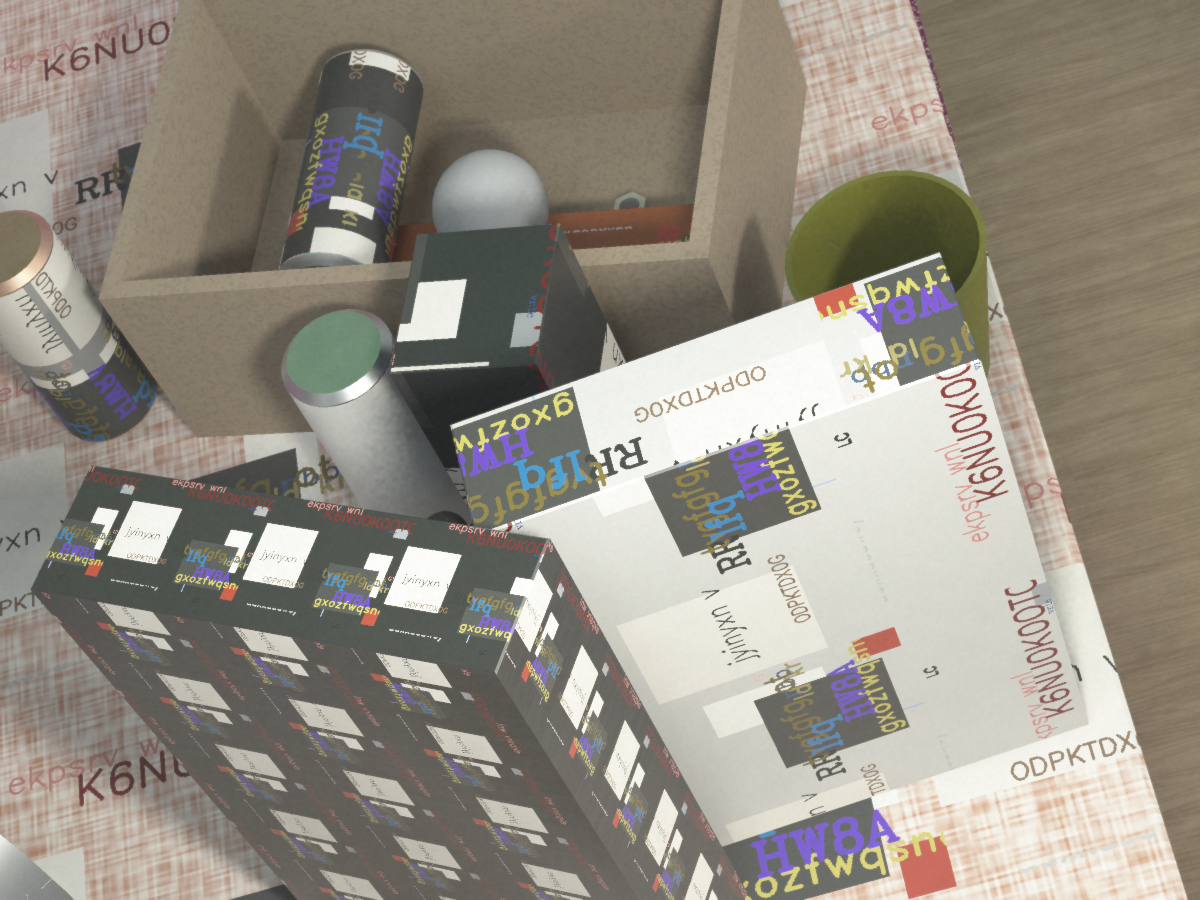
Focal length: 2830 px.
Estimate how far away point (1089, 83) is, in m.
2.582
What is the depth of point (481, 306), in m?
1.197
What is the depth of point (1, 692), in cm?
138.5
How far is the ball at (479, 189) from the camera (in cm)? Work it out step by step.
True size ~ 5.2 cm
Edge pixels: (434, 193), (543, 184)
Size in the image = sqrt((543 - 434)**2 + (193 - 184)**2) = 109 px
Distance from the camera = focal length * true size / size in the image = 2830 * 5.2 / 109 = 135.0 cm
